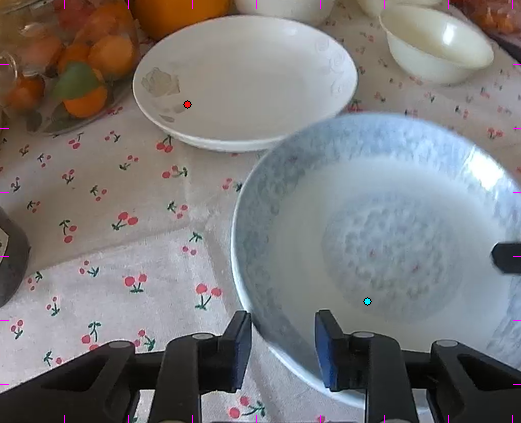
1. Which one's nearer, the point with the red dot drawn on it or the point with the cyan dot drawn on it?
point with the cyan dot drawn on it
